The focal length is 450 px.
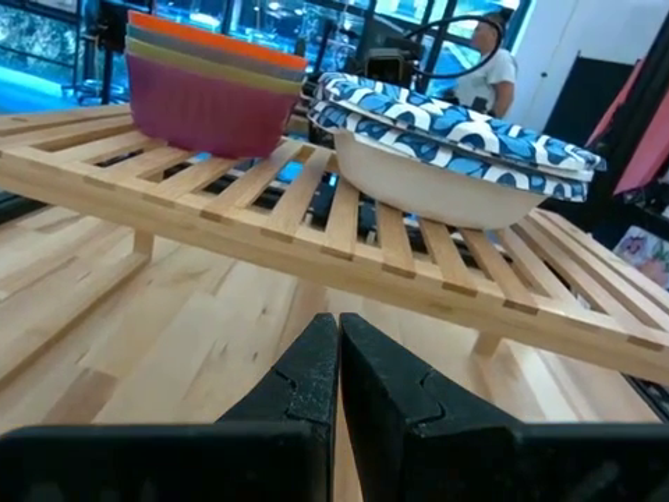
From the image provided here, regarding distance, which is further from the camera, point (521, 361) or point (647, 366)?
point (521, 361)

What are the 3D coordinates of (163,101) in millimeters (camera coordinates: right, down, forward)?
(-102, -90, 262)

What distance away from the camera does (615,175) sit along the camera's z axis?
74.7 centimetres

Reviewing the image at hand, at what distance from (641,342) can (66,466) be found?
0.785 ft

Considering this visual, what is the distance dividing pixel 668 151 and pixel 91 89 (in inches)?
206.12

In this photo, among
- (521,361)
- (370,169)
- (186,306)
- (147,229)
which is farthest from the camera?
(521,361)

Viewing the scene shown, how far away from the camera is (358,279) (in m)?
0.20

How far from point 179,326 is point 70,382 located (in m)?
0.11

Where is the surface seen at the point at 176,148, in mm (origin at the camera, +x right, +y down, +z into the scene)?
(-100, -65, 277)

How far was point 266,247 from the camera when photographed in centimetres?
20.2

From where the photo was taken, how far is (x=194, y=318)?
16.31 inches

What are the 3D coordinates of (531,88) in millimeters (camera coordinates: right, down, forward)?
(2154, -1787, 5150)

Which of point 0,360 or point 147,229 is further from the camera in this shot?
point 0,360

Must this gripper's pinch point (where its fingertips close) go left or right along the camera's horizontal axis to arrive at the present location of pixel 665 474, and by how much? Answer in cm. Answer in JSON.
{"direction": "right", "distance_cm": 2.6}

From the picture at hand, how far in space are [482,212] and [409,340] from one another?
0.25m

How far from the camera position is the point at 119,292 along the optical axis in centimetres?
41.7

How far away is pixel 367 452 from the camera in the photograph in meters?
0.08

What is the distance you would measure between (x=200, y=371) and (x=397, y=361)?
0.31 meters

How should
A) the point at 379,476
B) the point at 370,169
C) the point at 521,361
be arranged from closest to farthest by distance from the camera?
the point at 379,476 → the point at 370,169 → the point at 521,361

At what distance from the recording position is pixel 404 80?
0.62 m

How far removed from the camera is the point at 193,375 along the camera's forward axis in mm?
346

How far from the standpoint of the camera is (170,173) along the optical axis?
0.872 feet

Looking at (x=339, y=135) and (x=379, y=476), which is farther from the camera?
(x=339, y=135)

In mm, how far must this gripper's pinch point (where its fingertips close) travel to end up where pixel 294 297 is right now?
399

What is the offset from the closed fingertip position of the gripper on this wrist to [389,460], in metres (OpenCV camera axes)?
(0.008, 0.011, -0.042)

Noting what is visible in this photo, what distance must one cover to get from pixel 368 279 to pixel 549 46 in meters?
5.72

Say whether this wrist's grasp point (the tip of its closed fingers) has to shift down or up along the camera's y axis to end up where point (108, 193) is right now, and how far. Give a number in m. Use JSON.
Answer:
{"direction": "up", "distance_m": 0.047}
